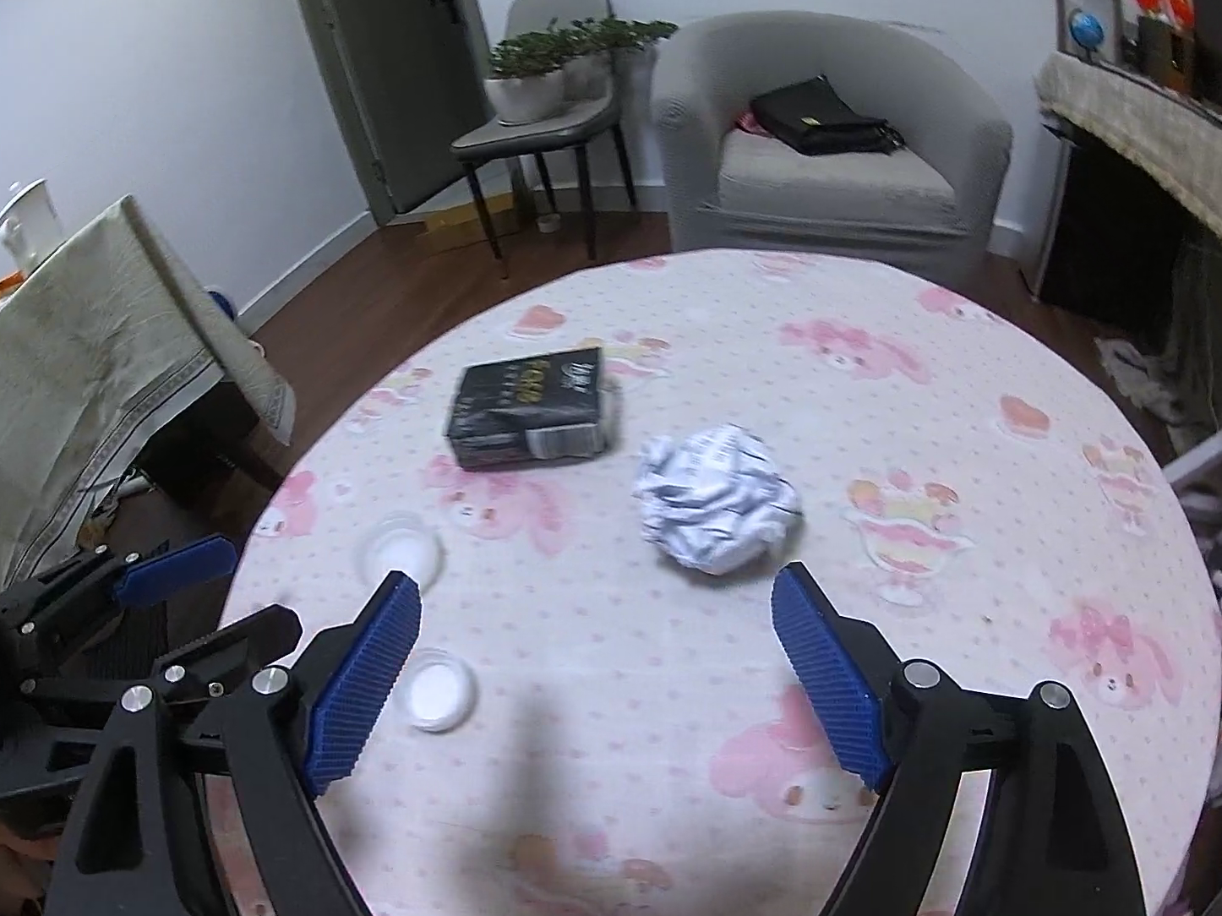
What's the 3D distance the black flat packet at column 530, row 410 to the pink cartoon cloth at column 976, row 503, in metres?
around 0.197 metres
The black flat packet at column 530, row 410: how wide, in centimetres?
around 7.1 centimetres
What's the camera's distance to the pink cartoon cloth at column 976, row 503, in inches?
around 6.7 inches
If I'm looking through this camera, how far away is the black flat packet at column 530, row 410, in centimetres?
around 22.2 centimetres
